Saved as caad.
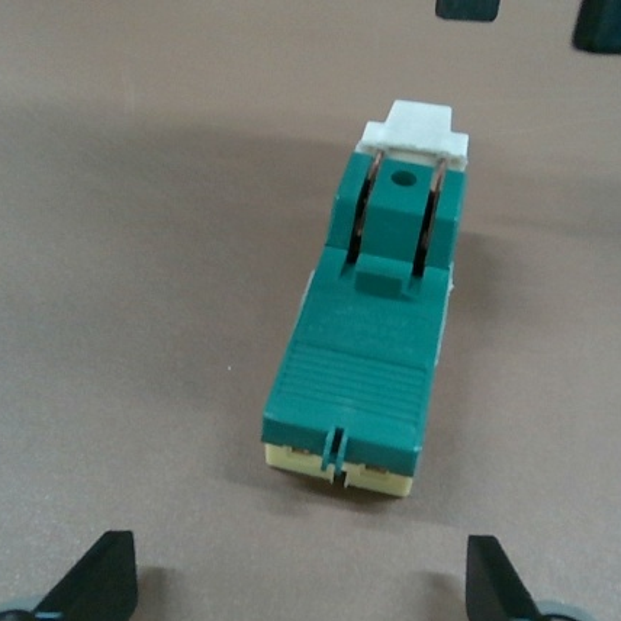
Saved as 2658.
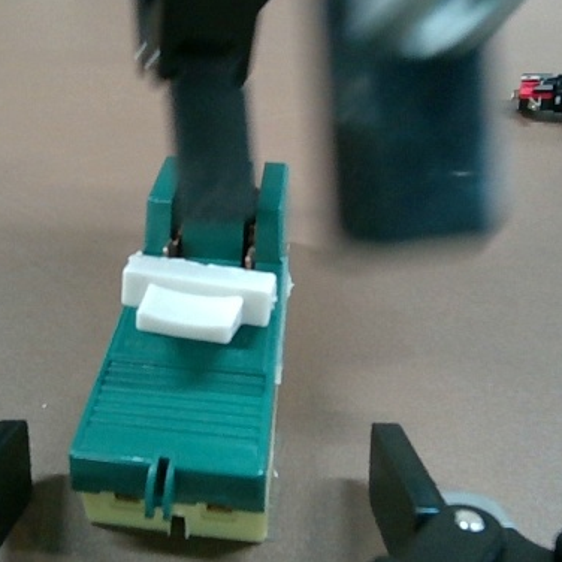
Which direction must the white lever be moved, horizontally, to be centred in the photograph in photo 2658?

right

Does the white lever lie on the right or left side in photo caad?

right

